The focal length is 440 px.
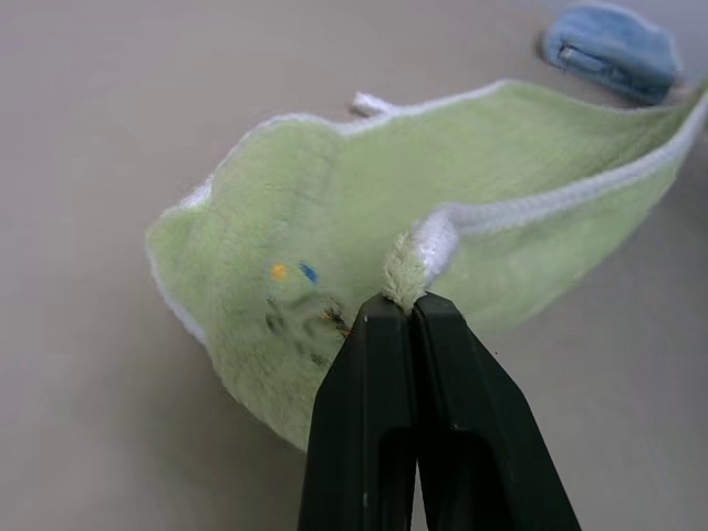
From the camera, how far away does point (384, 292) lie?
89mm

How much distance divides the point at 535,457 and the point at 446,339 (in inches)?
0.87

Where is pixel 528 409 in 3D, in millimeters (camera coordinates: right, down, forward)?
(26, 22, 66)

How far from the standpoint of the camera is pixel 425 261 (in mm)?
93

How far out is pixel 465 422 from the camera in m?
0.060

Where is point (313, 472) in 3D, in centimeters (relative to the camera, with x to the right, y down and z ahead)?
(-0.6, 2.7, 5.8)

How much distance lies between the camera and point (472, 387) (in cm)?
6.5

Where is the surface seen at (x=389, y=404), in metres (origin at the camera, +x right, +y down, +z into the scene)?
(0.005, 0.019, 0.061)

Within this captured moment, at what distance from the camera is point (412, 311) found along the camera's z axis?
83 mm

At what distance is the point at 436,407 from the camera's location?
62mm

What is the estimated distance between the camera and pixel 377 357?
0.068 m

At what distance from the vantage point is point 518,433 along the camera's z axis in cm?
6.2

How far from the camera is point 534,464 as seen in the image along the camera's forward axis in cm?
5.8
